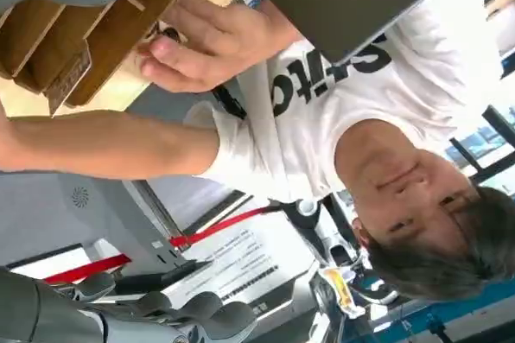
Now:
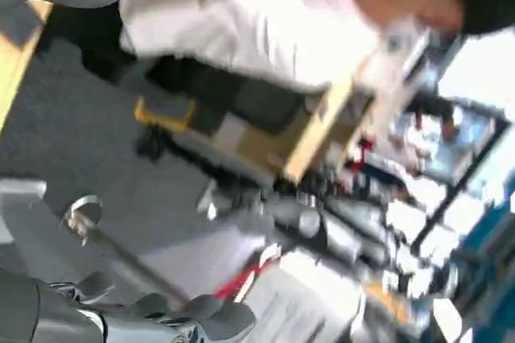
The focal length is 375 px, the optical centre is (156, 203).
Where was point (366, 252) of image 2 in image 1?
[342, 245]
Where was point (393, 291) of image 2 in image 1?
[347, 281]
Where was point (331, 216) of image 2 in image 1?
[326, 209]
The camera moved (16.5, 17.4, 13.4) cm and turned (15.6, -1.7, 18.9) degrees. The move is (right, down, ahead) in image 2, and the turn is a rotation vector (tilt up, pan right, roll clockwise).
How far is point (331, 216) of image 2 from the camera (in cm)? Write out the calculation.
In image 1: (326, 209)
Lens distortion: small
Corrected for the turn = (326, 209) rotated by (-15.6, 1.7, -18.9) degrees = (353, 252)
Parallax in y = 252 - 216 = 36 px
Pixels from centre = 252 - 203 = 49 px
Depth = (focal length * move down - pixels from centre * move ahead) / parallax = (375 * 17.4 - 49 * 13.4) / 36 = (6525 - 656.6) / 36 = 5868.4 / 36 = 163.0 cm
